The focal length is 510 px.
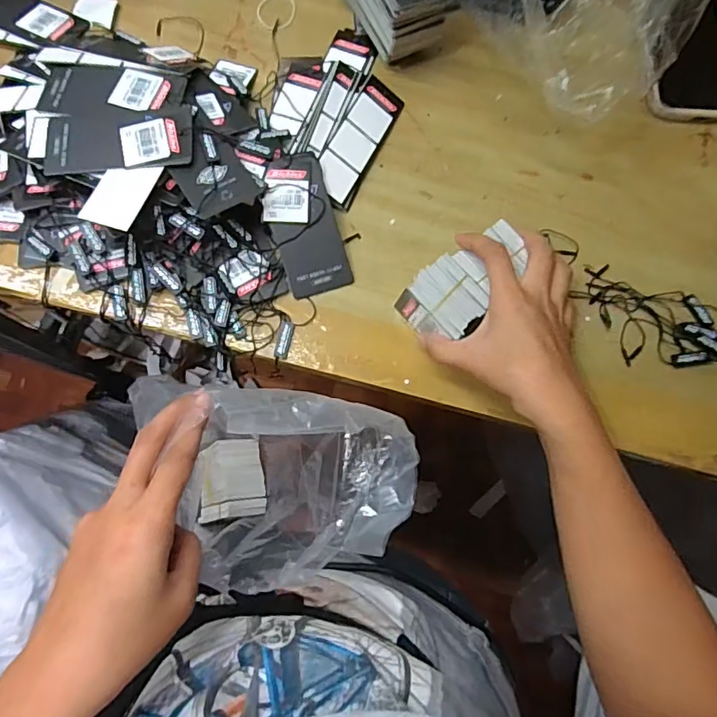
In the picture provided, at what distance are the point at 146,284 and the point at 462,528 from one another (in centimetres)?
103.5

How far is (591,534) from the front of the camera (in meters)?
0.320

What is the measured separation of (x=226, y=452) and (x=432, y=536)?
0.909 metres

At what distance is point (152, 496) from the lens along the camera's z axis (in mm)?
240

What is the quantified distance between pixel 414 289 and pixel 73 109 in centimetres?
29.4

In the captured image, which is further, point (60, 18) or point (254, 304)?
point (60, 18)

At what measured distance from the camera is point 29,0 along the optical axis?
42.8 cm

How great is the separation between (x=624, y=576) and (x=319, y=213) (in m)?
0.308

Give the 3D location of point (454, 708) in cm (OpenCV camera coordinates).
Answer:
(5.1, 18.9, 29.8)

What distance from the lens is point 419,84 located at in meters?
0.452

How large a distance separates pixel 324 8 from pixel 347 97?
114 mm

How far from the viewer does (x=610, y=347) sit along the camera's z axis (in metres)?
0.409

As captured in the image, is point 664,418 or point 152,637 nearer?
point 152,637

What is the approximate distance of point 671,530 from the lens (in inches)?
34.78

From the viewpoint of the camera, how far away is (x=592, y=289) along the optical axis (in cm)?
41.9

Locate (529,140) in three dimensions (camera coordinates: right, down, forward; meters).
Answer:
(0.147, -0.190, 0.445)

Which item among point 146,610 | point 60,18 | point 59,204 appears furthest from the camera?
point 60,18

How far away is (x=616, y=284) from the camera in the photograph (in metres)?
0.419

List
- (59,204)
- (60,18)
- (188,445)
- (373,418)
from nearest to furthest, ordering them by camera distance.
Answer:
(188,445)
(373,418)
(59,204)
(60,18)

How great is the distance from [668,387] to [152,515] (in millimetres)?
377

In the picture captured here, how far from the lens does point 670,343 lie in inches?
16.32

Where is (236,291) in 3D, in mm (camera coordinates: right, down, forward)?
(-93, -51, 383)

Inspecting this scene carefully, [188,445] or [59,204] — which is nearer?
[188,445]
